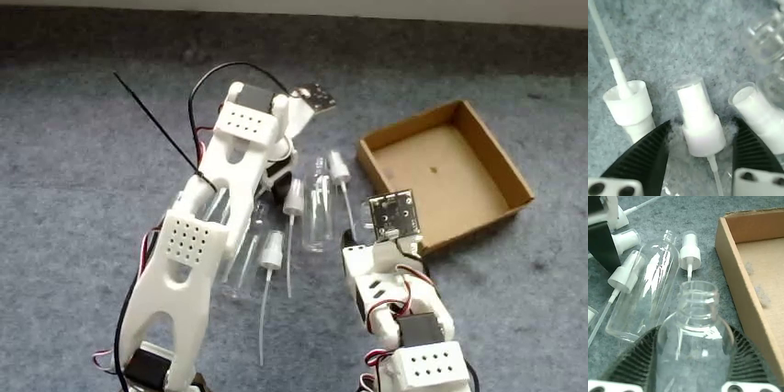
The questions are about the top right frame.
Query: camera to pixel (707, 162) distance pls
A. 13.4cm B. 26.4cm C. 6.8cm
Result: A
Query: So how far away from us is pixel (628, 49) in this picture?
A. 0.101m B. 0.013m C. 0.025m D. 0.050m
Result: A
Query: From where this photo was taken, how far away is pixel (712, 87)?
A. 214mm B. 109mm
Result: B
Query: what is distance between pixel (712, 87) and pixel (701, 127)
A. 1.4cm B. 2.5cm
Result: B
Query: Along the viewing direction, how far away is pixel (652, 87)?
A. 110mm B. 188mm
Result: A
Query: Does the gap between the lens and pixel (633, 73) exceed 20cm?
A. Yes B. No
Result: B
